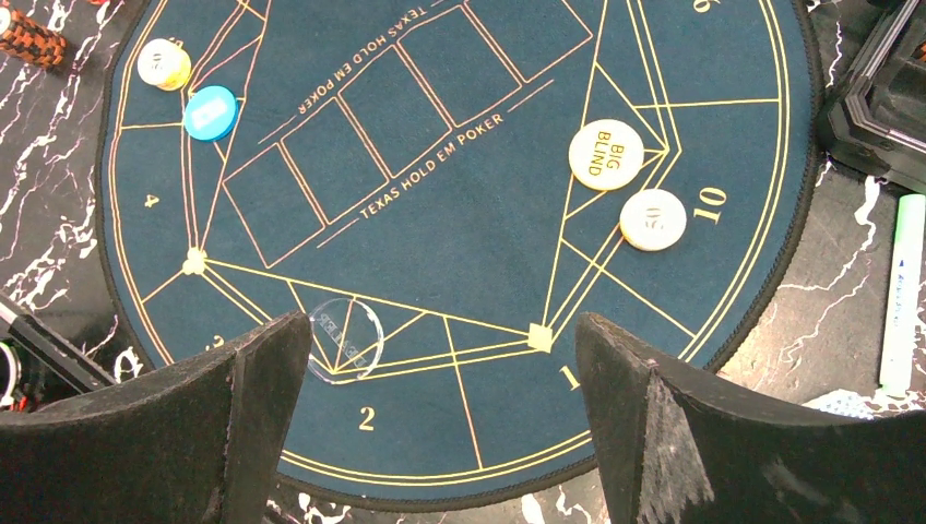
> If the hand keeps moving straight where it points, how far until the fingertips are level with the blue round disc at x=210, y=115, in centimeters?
28 cm
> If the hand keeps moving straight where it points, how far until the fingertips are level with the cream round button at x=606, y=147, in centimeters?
19 cm
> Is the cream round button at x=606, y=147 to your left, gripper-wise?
no
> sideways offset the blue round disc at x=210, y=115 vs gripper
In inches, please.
8 in to the left
